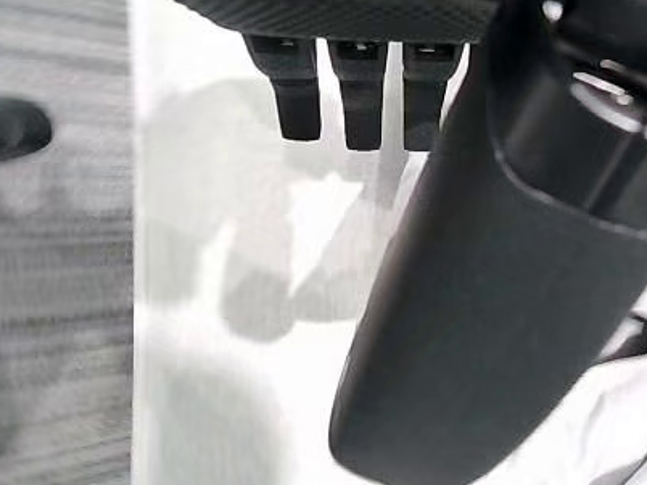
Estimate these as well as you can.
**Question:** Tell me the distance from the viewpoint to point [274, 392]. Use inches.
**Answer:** roughly 11.0 inches

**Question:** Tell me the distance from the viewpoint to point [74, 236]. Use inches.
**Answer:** roughly 25.2 inches

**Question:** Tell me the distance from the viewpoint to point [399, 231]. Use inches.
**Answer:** roughly 2.5 inches

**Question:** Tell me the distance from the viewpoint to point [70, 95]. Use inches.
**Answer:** roughly 25.2 inches

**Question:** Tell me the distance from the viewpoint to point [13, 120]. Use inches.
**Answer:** roughly 24.2 inches

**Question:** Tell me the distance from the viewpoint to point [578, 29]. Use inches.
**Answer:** roughly 1.8 inches

